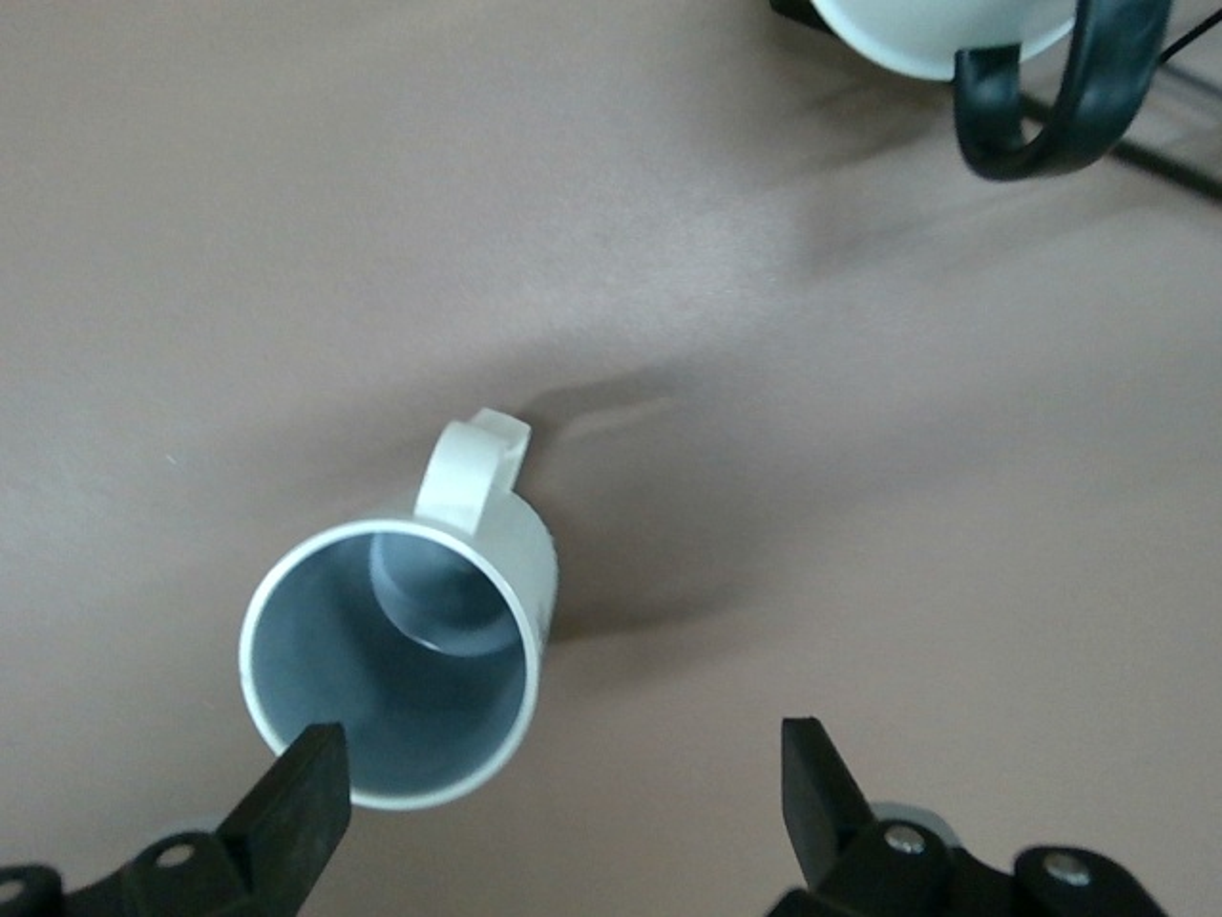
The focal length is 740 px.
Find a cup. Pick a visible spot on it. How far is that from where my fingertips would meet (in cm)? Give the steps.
Where the fingertips would meet: at (567, 730), depth ≈ 16.4 cm
Cup: at (396, 629), depth ≈ 29.7 cm
Forward = object depth − fingertip depth = 29.7 − 16.4 = 13.3 cm
Right of the fingertips ≈ -7.8 cm
Down from the fingertips ≈ 0.8 cm
Distance = √(forward² + right² + down²) = √(13.3² + (-7.8)² + 0.8²) = 15.4 cm
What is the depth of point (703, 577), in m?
0.307
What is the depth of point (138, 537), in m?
0.302
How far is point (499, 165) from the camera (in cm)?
28.4
